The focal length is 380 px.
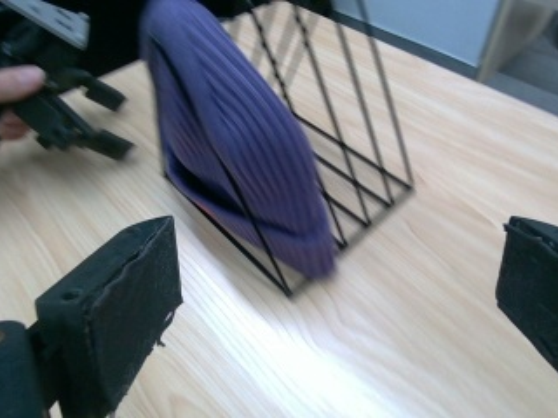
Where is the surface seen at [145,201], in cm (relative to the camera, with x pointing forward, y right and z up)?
(37.4, -12.7, 0.8)

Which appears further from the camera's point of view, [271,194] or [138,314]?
[271,194]

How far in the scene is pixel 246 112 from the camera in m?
0.209

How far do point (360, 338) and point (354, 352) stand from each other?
0.011 metres

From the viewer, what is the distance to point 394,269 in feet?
0.993

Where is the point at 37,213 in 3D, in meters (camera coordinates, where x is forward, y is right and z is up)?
(0.376, -0.229, -0.004)

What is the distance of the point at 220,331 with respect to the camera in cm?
28.4

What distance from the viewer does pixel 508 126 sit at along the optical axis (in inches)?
15.62

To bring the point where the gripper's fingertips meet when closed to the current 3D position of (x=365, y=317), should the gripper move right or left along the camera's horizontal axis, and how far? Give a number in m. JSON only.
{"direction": "right", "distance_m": 0.048}

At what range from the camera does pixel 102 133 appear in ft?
1.235

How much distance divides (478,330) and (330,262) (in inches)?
4.65

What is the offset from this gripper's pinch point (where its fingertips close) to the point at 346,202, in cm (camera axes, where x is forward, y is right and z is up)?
(23.9, 4.6, 1.2)

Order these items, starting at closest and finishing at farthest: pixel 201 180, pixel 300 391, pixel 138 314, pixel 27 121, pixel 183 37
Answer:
1. pixel 138 314
2. pixel 183 37
3. pixel 300 391
4. pixel 201 180
5. pixel 27 121

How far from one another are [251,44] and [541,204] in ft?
1.394

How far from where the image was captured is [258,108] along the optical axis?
0.683 ft

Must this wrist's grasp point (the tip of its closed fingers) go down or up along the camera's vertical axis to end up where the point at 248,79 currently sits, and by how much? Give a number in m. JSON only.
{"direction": "up", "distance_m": 0.076}

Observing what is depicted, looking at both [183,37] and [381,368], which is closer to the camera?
[183,37]

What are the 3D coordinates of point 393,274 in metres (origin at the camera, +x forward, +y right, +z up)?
(0.300, 0.092, -0.053)

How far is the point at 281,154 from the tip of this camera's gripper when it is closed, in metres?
0.116

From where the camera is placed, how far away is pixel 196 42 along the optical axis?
0.665 feet

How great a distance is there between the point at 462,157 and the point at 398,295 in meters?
0.175

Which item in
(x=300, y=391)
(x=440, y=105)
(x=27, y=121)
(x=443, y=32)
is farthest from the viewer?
(x=443, y=32)

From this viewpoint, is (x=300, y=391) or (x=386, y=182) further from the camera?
(x=386, y=182)

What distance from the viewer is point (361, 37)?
539 millimetres

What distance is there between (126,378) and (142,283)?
0.057 feet

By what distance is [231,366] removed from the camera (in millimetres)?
267

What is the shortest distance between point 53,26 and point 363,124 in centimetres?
30.2
